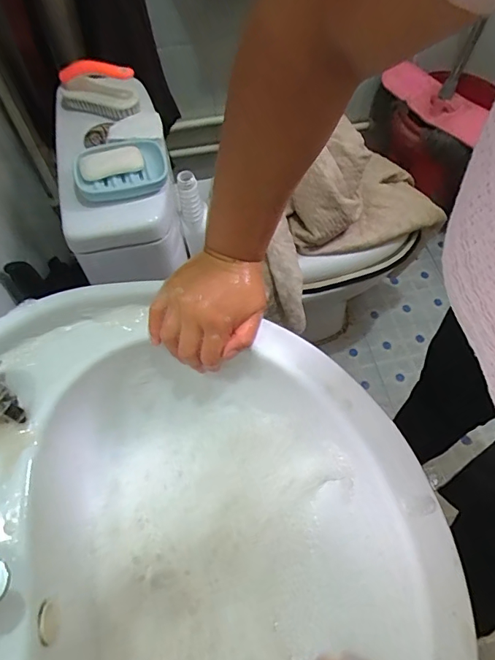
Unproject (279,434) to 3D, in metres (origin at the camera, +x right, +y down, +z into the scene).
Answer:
(0.033, 0.107, 0.468)

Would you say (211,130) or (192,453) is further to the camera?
(211,130)

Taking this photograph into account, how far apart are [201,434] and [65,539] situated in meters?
0.165

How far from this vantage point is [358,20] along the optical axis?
10.33 inches

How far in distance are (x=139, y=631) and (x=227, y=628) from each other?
8.4cm

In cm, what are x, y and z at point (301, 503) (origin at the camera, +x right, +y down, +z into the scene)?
(5.5, 17.4, 45.4)

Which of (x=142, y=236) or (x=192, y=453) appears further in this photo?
(x=142, y=236)

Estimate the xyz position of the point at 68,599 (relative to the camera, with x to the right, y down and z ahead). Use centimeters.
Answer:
(-17.0, 25.6, 43.0)

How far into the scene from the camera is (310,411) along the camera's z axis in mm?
428

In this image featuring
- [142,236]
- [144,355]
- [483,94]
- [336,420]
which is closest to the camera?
[336,420]

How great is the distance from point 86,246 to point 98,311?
22.2 cm

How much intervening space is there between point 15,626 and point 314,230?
0.715 m

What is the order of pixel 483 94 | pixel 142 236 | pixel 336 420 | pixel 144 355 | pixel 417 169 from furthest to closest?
1. pixel 417 169
2. pixel 483 94
3. pixel 142 236
4. pixel 144 355
5. pixel 336 420

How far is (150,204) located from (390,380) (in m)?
0.866

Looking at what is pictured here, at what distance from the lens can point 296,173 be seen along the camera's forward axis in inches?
14.01

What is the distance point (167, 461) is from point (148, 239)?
12.68 inches

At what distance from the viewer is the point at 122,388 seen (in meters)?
0.466

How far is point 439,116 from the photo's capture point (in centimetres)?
117.1

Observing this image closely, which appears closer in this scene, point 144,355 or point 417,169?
point 144,355

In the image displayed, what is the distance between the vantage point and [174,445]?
1.619 feet

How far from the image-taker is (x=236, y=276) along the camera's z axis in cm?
41.9

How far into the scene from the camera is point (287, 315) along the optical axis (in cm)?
85.2

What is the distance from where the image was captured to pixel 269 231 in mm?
401
